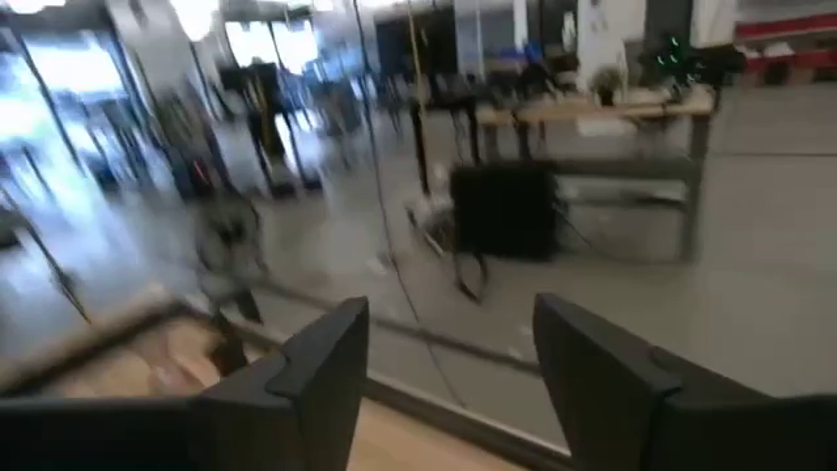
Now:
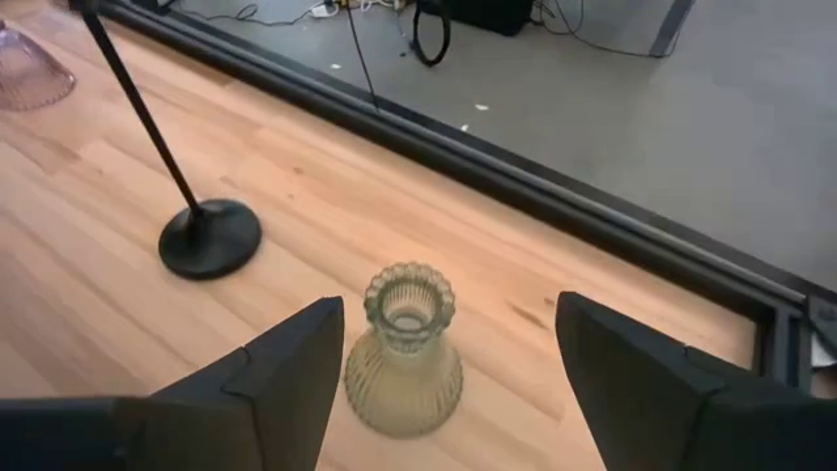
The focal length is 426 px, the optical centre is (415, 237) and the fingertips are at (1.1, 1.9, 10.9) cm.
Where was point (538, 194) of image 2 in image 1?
[557, 464]
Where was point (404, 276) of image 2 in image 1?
out of view
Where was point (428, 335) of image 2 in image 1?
out of view
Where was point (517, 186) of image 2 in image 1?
[543, 459]
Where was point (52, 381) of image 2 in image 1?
out of view
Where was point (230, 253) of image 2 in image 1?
out of view
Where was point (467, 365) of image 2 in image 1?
out of view
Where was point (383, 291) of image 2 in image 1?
out of view
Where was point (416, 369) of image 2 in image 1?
out of view
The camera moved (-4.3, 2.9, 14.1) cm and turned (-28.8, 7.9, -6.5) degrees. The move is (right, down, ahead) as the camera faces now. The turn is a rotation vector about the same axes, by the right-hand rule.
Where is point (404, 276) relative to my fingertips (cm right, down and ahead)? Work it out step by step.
Same point in image 1: out of view, so can't triangulate
Estimated depth ≈ 19.0 cm
Right of the camera = (x - centre x) · depth / focal length = (404 - 415) · 19.0 / 426 = -0.5 cm
Down from the camera = (y - centre y) · depth / focal length = (276 - 237) · 19.0 / 426 = 1.7 cm
From the fingertips = (right, down, depth) - fingertips = (-0.5, 1.7, 19.0) - (1.1, 1.9, 10.9) = (-1.6, -0.2, 8.1) cm
Would closing now pinch that exact spot? no
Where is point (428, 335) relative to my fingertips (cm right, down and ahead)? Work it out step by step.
Same point in image 1: out of view, so can't triangulate
Estimated depth ≈ 17.8 cm
Right of the camera = (x - centre x) · depth / focal length = (428 - 415) · 17.8 / 426 = 0.5 cm
Down from the camera = (y - centre y) · depth / focal length = (335 - 237) · 17.8 / 426 = 4.1 cm
From the fingertips = (right, down, depth) - fingertips = (0.5, 4.1, 17.8) - (1.1, 1.9, 10.9) = (-0.6, 2.2, 6.9) cm
Would closing now pinch that exact spot? no
